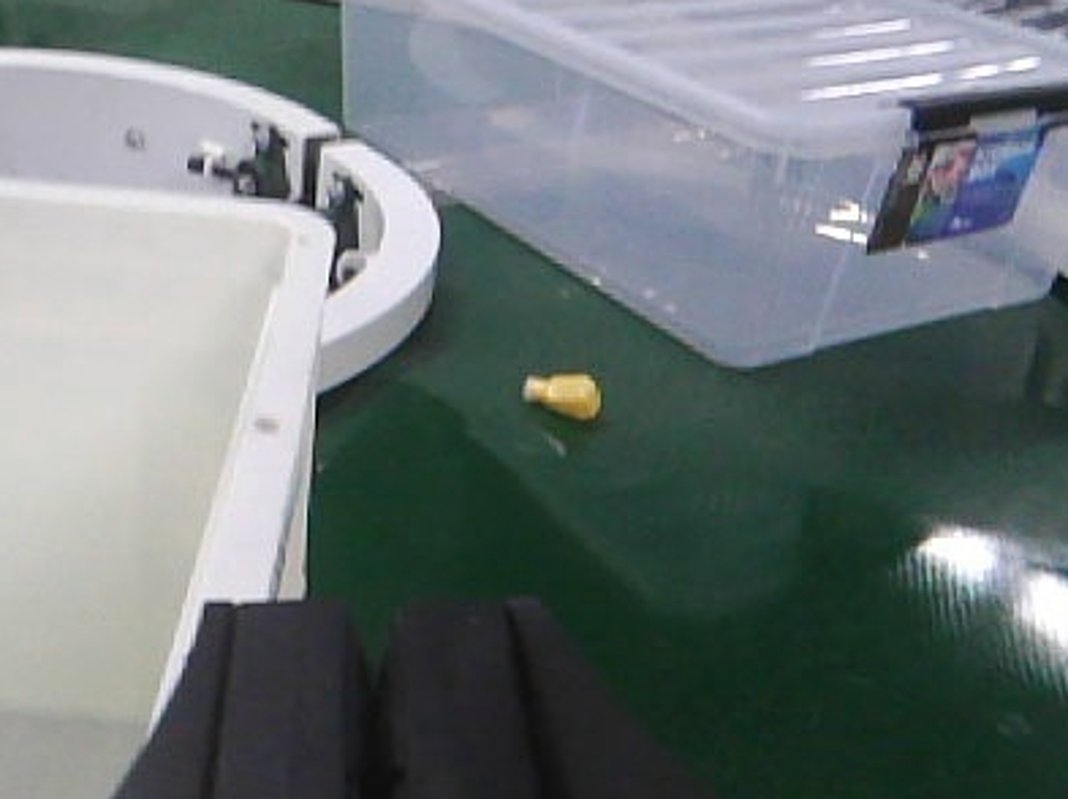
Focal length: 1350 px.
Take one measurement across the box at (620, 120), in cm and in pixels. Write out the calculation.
True size ≈ 59.0 cm
Edges: (342, 39), (1059, 249)
Size in pixels = √((1059 − 342)² + (249 − 39)²) = 747 px
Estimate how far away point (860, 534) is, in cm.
70.8
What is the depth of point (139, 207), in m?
0.454
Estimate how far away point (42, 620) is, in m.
0.522
